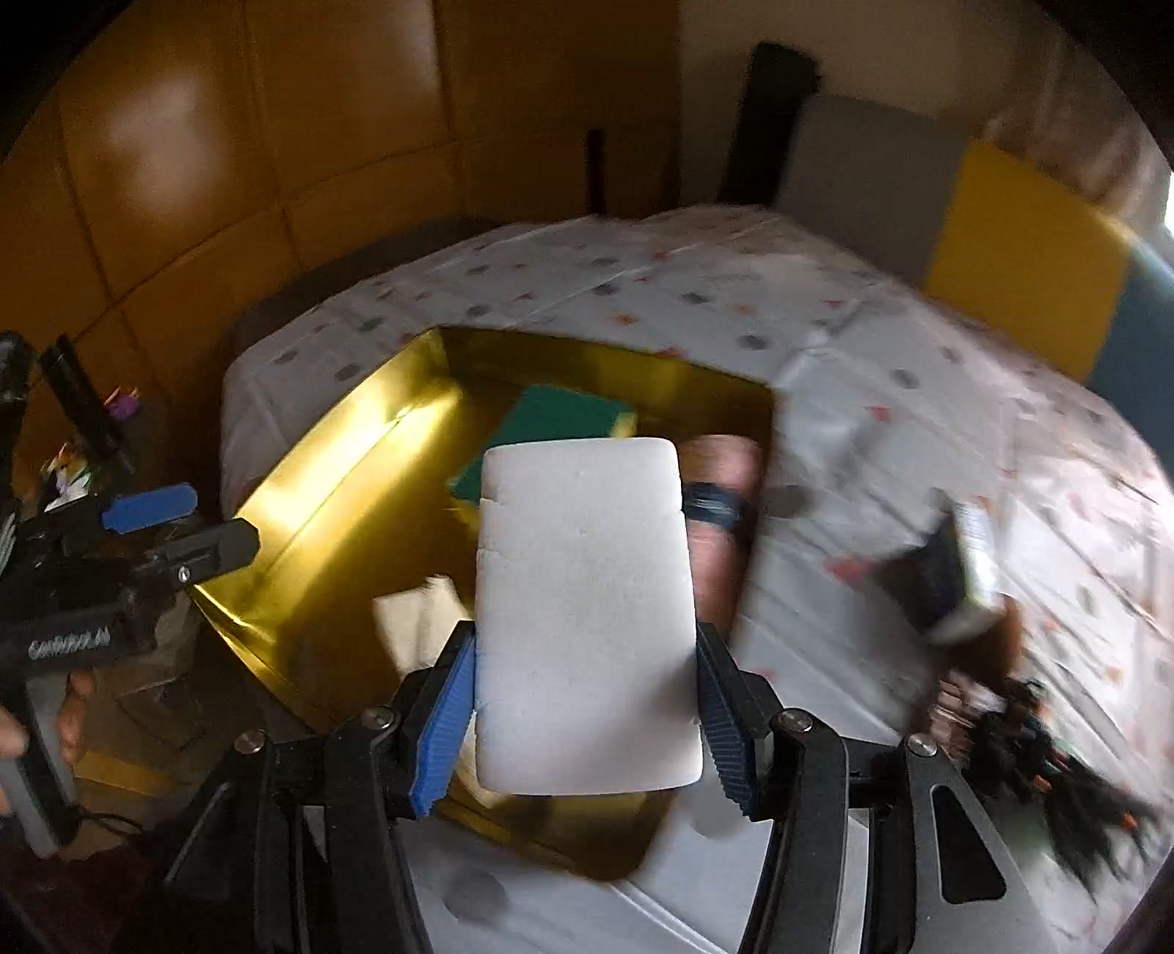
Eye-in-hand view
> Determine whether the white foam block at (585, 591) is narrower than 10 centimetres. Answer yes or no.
Yes
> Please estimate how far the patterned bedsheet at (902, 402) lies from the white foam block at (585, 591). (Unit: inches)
15.5 inches
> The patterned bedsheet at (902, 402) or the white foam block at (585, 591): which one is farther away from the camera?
The patterned bedsheet
